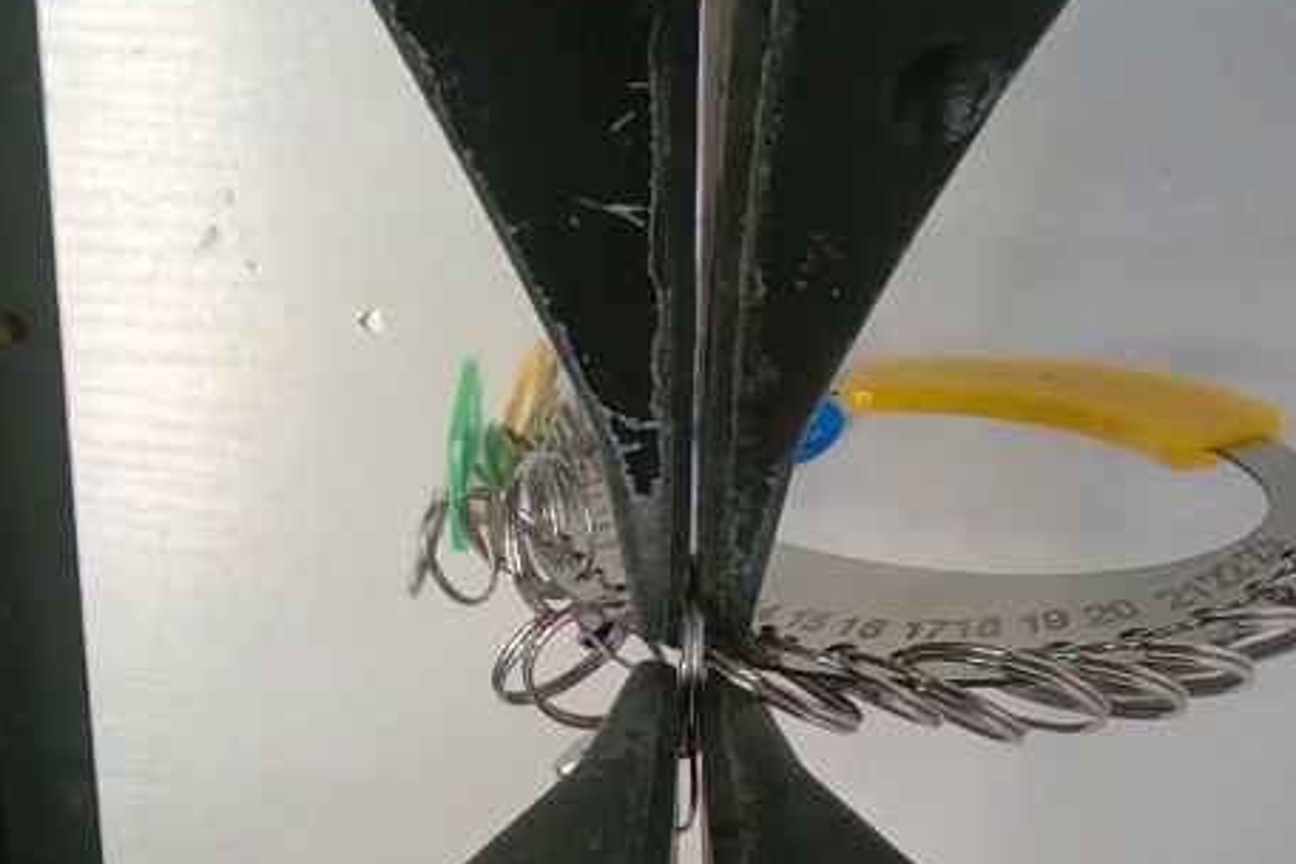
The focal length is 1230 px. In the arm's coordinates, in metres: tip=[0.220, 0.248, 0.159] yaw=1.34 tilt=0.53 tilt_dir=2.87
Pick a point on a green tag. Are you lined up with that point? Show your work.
Green tag: at (470, 390)
Where the gripper would land: (674, 403)
Error right in the picture ~ -0.048 m
Error up in the picture ~ 0.004 m
Picture right, in the arm's axes = (cos(yaw), sin(yaw)) = (cos(1.34), sin(1.34)) = (0.229, 0.973)
Picture up, in the arm's axes = (-sin(yaw), cos(yaw)) = (-0.973, 0.229)
Move = error right * picture right + error up * picture up = -0.048 * (0.229, 0.973) + 0.004 * (-0.973, 0.229) = (-0.015, -0.046) m
New position = tip + move = (0.220, 0.248) + (-0.015, -0.046) = (0.205, 0.202) m
Length of the move = sqrt((-0.015)**2 + (-0.046)**2) = 0.048 m
Lined up (within 0.02 m)? 0.048 >= 0.02, so no
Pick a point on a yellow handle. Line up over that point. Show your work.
Yellow handle: at (1166, 413)
Where the gripper would land: (674, 403)
Error right in the picture ~ 0.118 m
Error up in the picture ~ -0.002 m
Picture right, in the arm's axes = (cos(yaw), sin(yaw)) = (cos(1.34), sin(1.34)) = (0.229, 0.973)
Picture up, in the arm's axes = (-sin(yaw), cos(yaw)) = (-0.973, 0.229)
Move = error right * picture right + error up * picture up = 0.118 * (0.229, 0.973) + (-0.002) * (-0.973, 0.229) = (0.029, 0.114) m
New position = tip + move = (0.220, 0.248) + (0.029, 0.114) = (0.249, 0.362) m
Length of the move = sqrt(0.029**2 + 0.114**2) = 0.118 m
Lined up before moving (within 0.02 m)? 0.118 >= 0.02, so no
